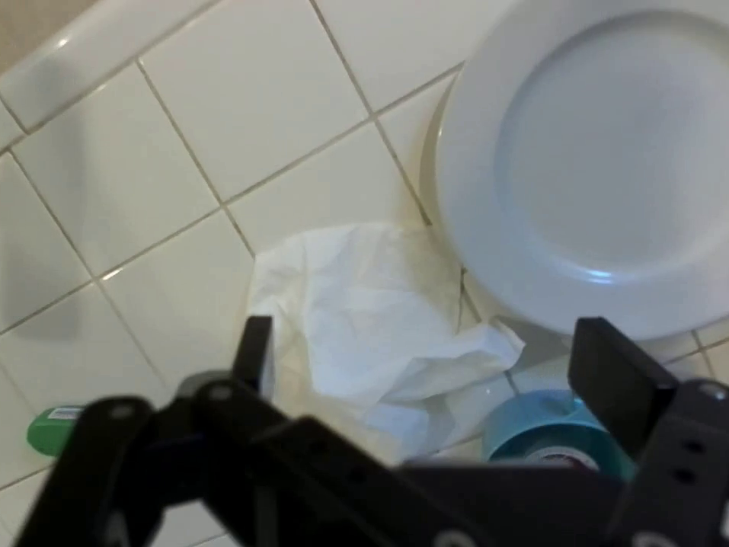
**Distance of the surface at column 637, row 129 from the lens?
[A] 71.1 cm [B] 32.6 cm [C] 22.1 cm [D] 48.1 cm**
[B] 32.6 cm

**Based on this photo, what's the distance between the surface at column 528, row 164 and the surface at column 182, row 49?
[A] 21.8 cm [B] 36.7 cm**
[A] 21.8 cm

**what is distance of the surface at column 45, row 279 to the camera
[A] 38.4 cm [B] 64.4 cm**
[A] 38.4 cm

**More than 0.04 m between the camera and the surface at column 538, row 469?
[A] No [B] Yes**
[B] Yes

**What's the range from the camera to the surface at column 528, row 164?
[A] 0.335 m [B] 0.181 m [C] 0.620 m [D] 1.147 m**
[A] 0.335 m

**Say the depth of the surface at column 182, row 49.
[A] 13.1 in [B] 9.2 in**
[A] 13.1 in

